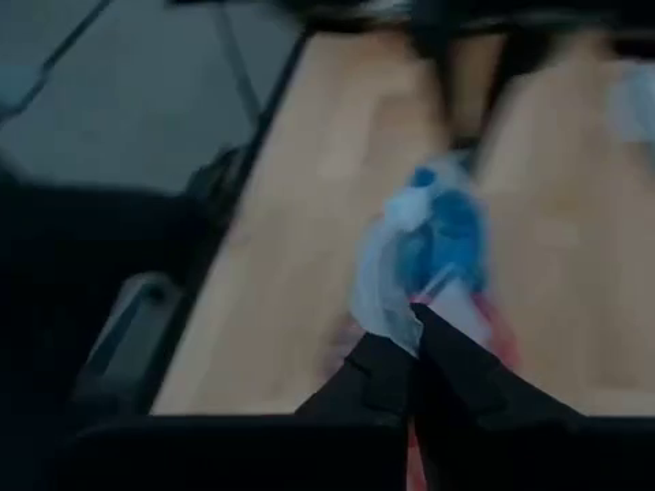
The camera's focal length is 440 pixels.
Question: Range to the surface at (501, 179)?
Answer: 41.3 cm.

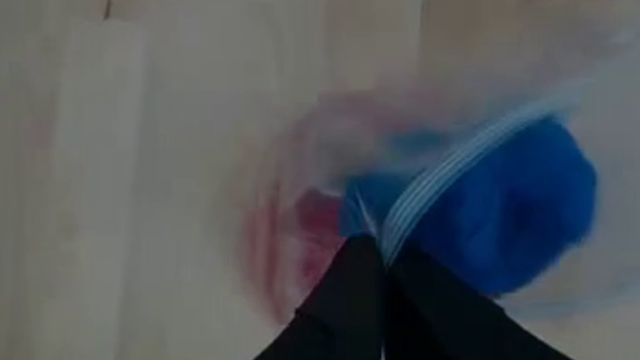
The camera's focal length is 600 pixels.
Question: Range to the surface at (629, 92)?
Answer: 25.9 cm.

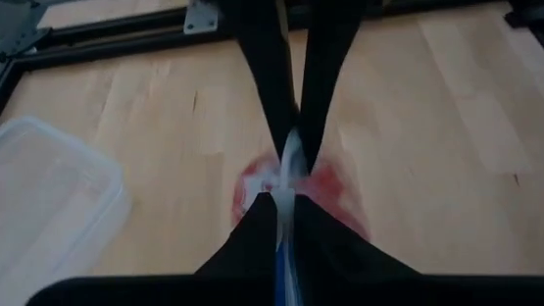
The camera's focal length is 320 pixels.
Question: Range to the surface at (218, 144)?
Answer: 36.6 cm.

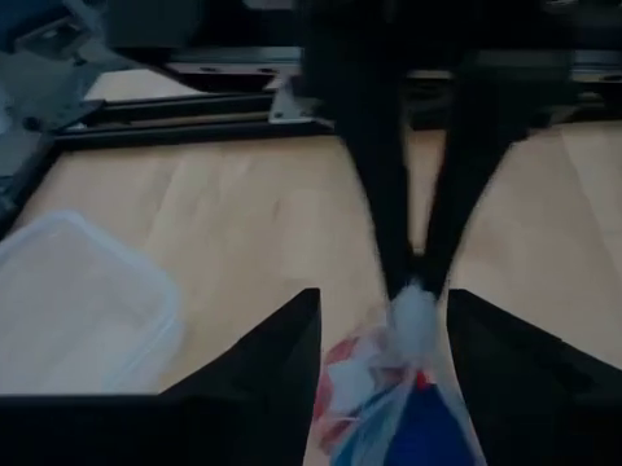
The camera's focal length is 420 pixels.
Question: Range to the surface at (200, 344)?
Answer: 35.6 cm.

